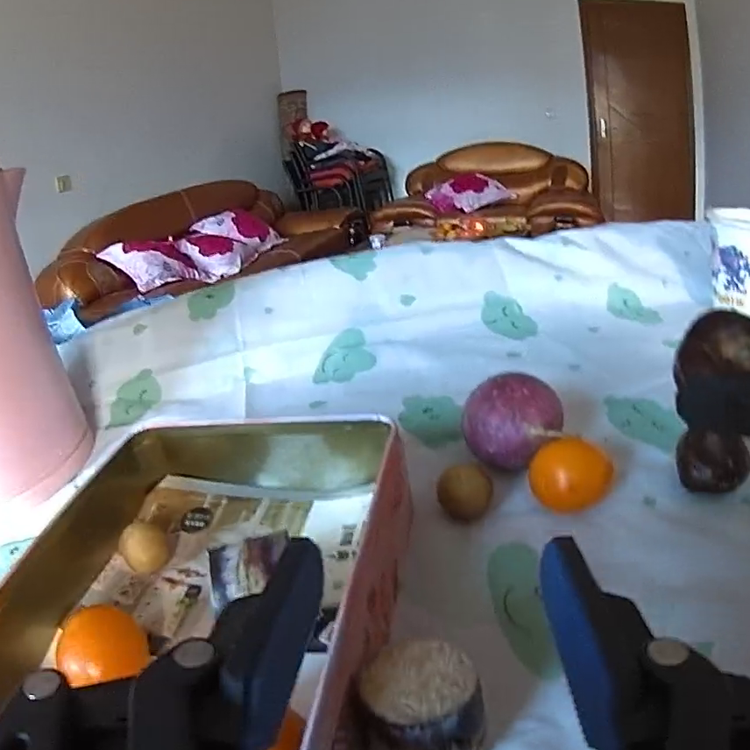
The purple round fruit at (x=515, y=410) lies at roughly 10.0 inches from the camera.
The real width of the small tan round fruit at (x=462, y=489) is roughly 1.0 inches.
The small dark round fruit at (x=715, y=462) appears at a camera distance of 9.1 inches.
